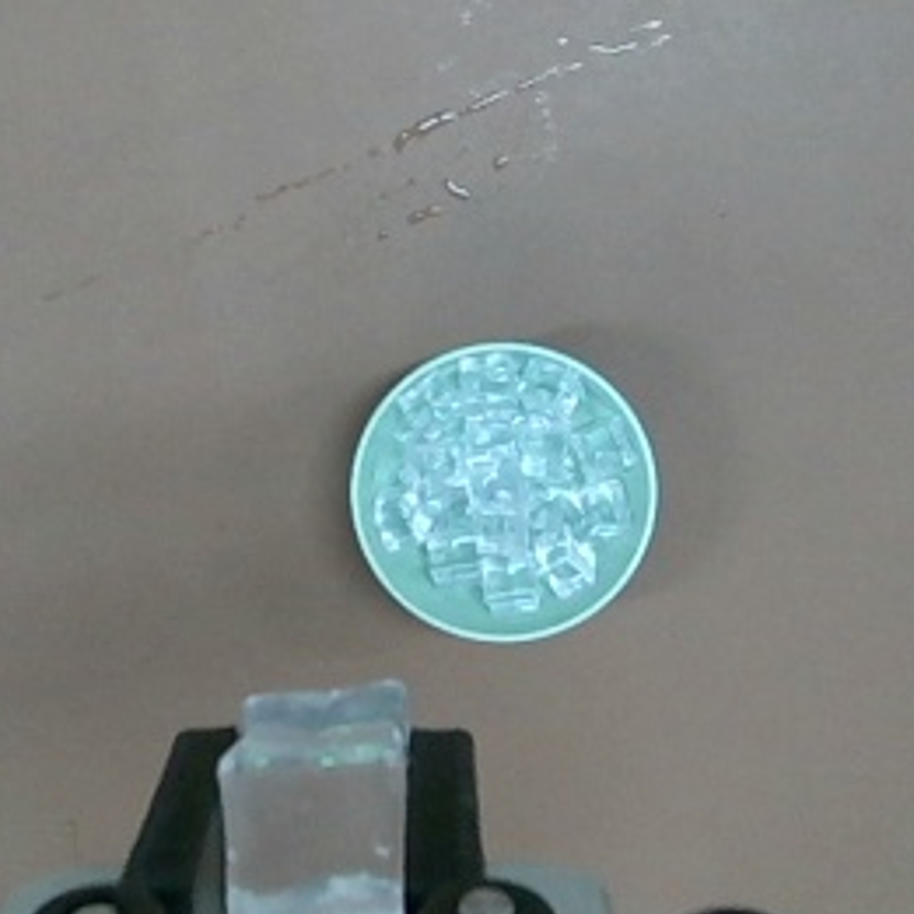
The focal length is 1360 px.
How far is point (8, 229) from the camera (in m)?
0.647
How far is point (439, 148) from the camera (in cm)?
63.5
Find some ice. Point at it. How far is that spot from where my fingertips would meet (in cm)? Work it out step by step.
Where the fingertips would meet: at (321, 803), depth ~ 16.4 cm
Ice: at (313, 779), depth ~ 14.5 cm
Ahead = object depth - fingertip depth = 14.5 - 16.4 = -1.9 cm
Right of the fingertips ~ 0.0 cm
Down from the fingertips ~ -0.9 cm
Straight-line distance = sqrt(ahead**2 + right**2 + down**2) = sqrt((-1.9)**2 + 0.0**2 + (-0.9)**2) = 2.1 cm
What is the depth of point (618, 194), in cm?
63.4
